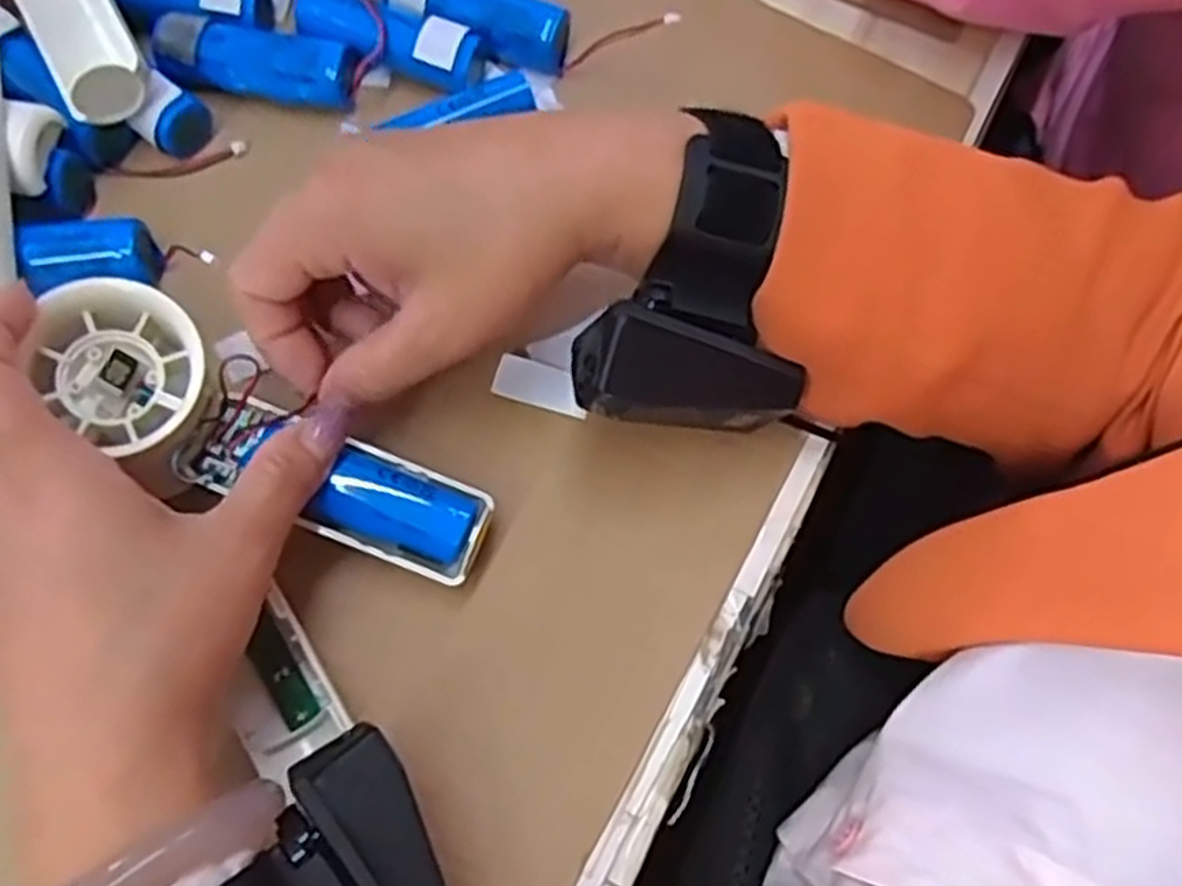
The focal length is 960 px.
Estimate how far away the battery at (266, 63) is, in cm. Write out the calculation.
Edges: (149, 42), (353, 83)
Actual size ≈ 7.9 cm
Size in the image = √((353 - 149)² + (83 - 42)²) = 208 px
Depth = focal length · actual size / size in the image = 960 · 7.9 / 208 = 36.5 cm
